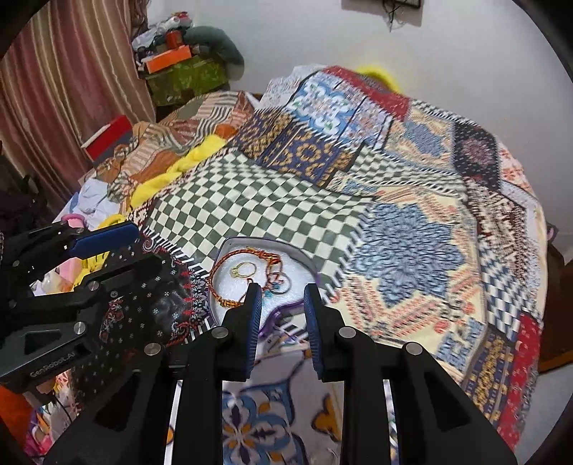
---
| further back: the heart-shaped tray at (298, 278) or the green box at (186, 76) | the green box |
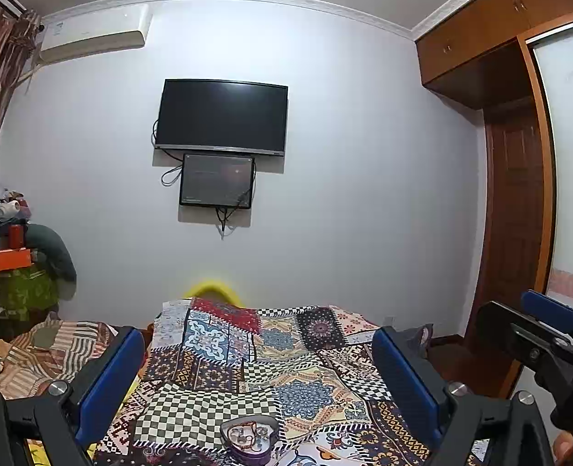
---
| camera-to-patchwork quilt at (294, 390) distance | 52.8cm |
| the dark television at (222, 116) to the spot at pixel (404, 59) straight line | 147.0cm |
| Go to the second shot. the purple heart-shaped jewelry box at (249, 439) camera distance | 35.9cm |
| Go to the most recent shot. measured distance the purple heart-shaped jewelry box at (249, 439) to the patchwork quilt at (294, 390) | 18.4cm |
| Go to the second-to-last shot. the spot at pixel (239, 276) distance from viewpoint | 19.7cm |
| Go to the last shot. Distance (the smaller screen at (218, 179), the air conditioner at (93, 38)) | 132.4cm |
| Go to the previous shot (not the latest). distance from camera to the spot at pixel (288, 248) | 20.2cm |
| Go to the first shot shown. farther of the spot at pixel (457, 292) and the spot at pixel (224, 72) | the spot at pixel (224, 72) |
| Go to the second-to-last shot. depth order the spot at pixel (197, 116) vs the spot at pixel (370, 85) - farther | the spot at pixel (197, 116) |
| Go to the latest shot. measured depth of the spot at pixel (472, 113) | 189.8cm |
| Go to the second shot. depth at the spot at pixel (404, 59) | 171.8cm |
